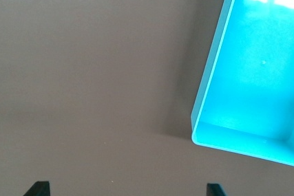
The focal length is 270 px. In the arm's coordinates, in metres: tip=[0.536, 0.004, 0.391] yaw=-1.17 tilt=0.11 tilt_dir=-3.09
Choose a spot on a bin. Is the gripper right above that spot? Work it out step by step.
Bin: pixel (250, 148)
Spot straight below the gripper: (148, 79)
Gap right in the image: about 0.192 m
Gap up in the image: about -0.118 m
Image right, in the arm's axes = (cos(yaw), sin(yaw)) = (cos(-1.17), sin(-1.17)) = (0.390, -0.921)
Image up, in the arm's axes = (-sin(yaw), cos(yaw)) = (0.921, 0.390)
Move = gap right * image right + gap up * image up = 0.192 * (0.390, -0.921) + (-0.118) * (0.921, 0.390) = (-0.034, -0.223) m
Goal = tip + move = (0.536, 0.004) + (-0.034, -0.223) = (0.502, -0.219) m
Length of the move = sqrt((-0.034)^2 + (-0.223)^2) = 0.226 m
Lined up (within 0.02 m)? 0.226 >= 0.02, so no
